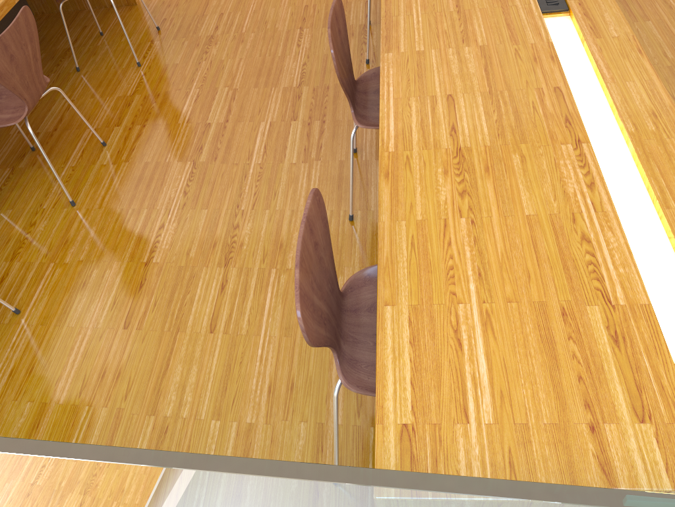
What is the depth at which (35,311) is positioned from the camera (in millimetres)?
2103

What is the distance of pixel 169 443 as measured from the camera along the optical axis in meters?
1.69

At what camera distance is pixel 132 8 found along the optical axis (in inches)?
148

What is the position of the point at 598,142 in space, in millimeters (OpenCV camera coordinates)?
(657, -279, 1469)

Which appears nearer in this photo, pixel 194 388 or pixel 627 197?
pixel 627 197

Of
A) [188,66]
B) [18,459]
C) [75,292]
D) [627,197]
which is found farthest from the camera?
[188,66]

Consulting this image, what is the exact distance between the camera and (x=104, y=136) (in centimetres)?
281

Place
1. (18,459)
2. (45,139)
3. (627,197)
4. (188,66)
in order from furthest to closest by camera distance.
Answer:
(188,66), (45,139), (627,197), (18,459)

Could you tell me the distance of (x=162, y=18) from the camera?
3.60m

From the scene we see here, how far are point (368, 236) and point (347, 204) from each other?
0.65 feet

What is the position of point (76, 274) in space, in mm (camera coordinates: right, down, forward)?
(-985, 78, 2203)

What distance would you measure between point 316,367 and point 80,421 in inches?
28.9

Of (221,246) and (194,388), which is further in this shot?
(221,246)

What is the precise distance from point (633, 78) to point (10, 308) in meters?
2.13

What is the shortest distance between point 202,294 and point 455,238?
1085mm

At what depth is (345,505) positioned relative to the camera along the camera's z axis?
847 mm

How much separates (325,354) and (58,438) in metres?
0.84

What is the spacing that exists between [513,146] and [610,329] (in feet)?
1.85

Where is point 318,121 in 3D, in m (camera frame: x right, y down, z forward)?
(-0.09, -0.61, 2.68)

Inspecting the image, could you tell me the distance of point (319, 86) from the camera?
2.87 meters

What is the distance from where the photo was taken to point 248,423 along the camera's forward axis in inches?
67.2

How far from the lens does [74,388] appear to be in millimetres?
1860

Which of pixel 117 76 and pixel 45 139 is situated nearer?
pixel 45 139
